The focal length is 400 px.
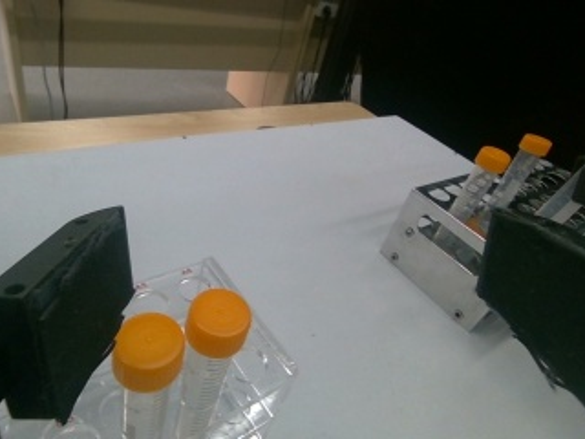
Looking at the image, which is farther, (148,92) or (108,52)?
(148,92)

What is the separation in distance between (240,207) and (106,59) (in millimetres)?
1348

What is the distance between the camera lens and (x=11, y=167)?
33.7 centimetres

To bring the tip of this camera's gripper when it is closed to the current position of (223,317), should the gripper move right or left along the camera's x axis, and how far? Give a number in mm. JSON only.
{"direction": "left", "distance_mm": 24}

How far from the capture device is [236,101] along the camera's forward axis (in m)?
2.323

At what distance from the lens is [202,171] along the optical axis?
411mm

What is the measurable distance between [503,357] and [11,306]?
1.131 ft

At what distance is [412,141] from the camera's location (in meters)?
0.621

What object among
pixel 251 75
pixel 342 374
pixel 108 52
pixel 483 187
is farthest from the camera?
pixel 251 75

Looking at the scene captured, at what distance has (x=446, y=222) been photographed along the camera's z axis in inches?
12.68

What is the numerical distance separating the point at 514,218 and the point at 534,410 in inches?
10.47

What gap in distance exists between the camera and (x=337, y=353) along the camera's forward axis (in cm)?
27.8

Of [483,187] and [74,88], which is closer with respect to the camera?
[483,187]

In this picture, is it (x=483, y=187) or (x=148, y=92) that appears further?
(x=148, y=92)

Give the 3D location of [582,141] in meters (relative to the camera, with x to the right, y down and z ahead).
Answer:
(0.690, -0.186, 0.997)

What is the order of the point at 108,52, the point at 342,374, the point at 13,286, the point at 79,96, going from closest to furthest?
the point at 13,286 → the point at 342,374 → the point at 108,52 → the point at 79,96

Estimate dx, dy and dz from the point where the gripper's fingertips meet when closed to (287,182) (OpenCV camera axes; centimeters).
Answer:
(-0.7, -4.3, 32.5)

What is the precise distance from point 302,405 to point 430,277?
164 mm

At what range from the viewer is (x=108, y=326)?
82mm

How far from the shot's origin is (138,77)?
224.7cm

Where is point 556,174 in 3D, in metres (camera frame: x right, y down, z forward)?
(0.281, -0.048, 0.443)

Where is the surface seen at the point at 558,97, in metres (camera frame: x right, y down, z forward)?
(0.652, -0.299, 1.022)

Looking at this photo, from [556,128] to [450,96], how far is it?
33.1cm

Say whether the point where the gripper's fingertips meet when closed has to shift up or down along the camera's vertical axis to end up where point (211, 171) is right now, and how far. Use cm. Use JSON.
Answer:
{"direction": "up", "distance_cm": 5.3}

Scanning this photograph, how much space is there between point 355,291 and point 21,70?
1512 millimetres

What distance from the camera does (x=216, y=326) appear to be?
0.124 metres

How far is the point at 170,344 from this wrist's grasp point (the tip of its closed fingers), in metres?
0.051
